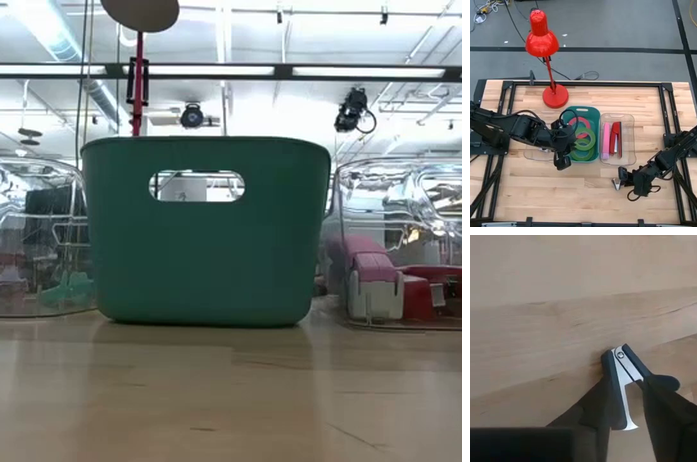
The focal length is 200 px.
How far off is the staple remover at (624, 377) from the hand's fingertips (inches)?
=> ~1.2 inches
